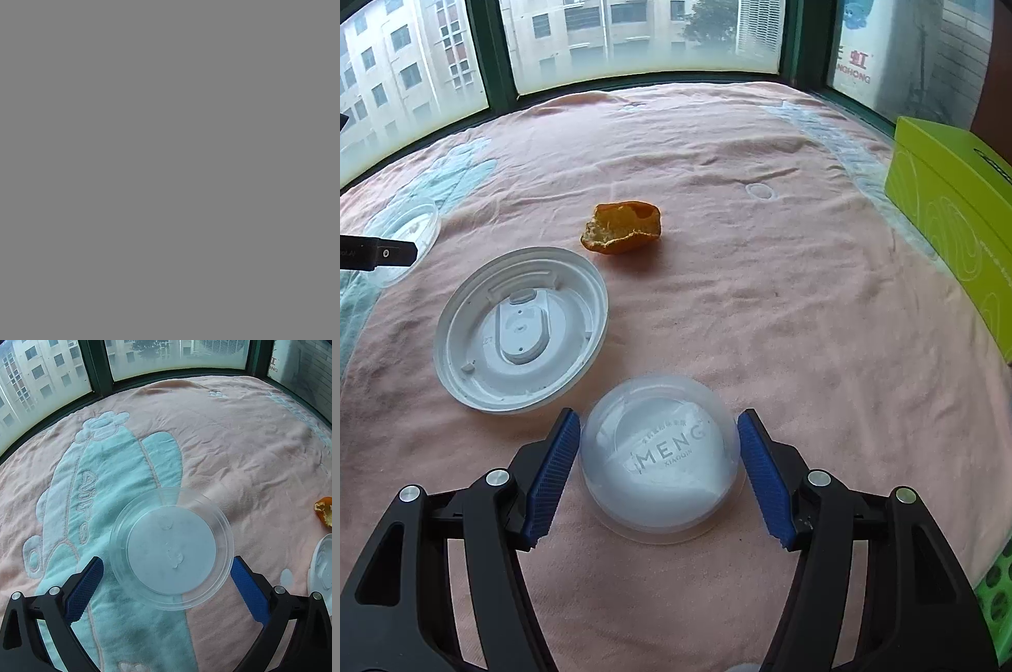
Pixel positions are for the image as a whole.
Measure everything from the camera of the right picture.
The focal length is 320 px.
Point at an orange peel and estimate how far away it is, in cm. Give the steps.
Location: (622, 228)
Endpoints: (583, 232), (661, 223)
Span in the image = sqrt((661 - 583)^2 + (232 - 223)^2) = 79 px
Real span: about 4.7 cm
Distance = focal length * real span / span in the image = 320 * 4.7 / 79 = 19.0 cm
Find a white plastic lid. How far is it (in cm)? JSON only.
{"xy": [521, 331], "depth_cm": 15.4}
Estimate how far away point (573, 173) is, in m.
0.252
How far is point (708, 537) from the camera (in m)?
0.102
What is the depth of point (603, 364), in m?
0.146
